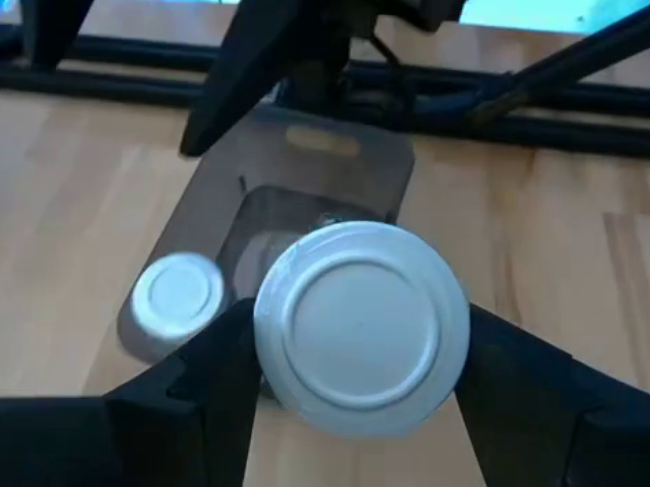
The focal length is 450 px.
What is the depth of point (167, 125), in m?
0.426
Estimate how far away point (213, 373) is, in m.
0.068
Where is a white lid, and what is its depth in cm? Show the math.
Position in the image: (361, 329)
Edges: (254, 329), (469, 329)
Apparent span = 469 - 254 = 215 px
True span ~ 4.4 cm
Distance from the camera = focal length * true span / apparent span = 450 * 4.4 / 215 = 9.2 cm
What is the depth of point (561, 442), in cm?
6.2
